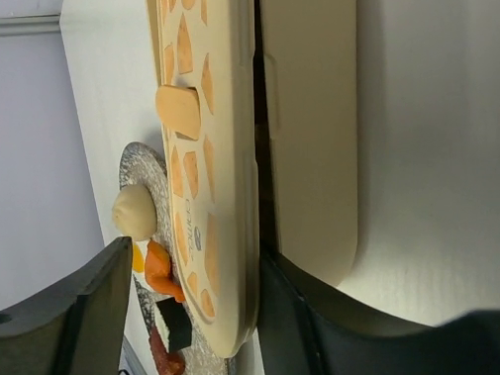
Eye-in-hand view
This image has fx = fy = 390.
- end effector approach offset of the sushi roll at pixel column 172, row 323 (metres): 0.059
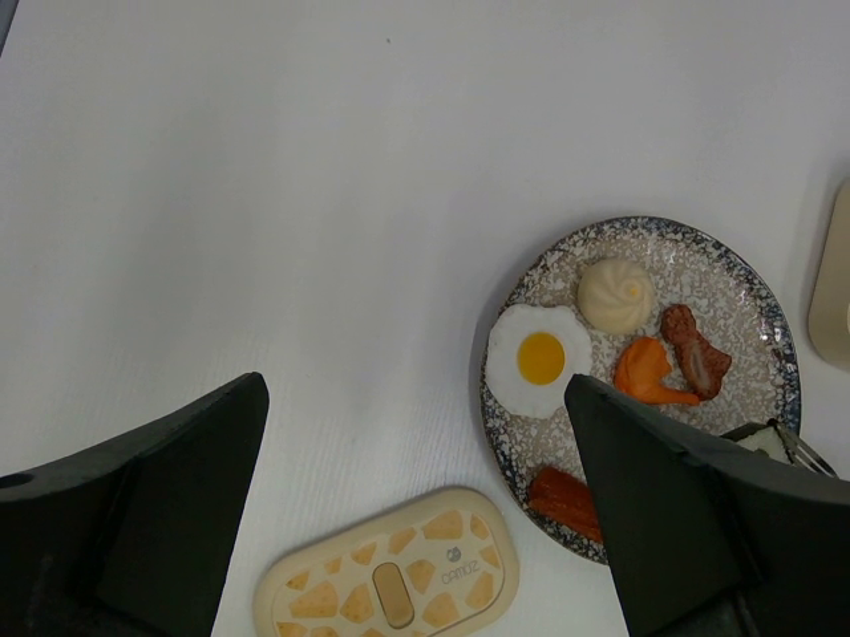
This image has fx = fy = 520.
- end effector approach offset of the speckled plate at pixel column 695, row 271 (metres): 0.232
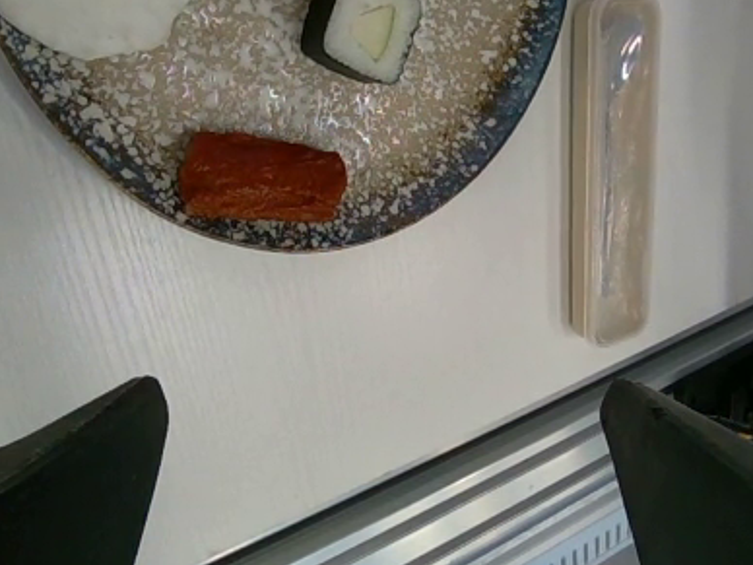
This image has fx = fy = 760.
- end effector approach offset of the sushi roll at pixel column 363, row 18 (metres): 0.212
